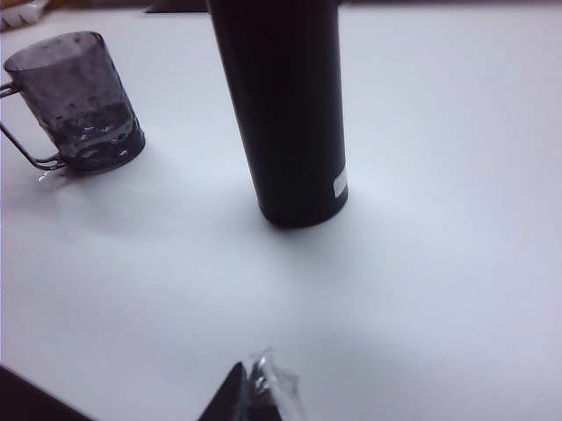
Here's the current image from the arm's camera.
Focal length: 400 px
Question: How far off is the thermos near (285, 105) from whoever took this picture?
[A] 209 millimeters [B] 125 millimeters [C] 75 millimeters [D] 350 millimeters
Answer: A

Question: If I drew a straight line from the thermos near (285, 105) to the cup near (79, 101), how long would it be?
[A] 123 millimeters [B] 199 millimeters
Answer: B

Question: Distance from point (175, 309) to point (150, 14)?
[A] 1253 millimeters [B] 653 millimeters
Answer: B

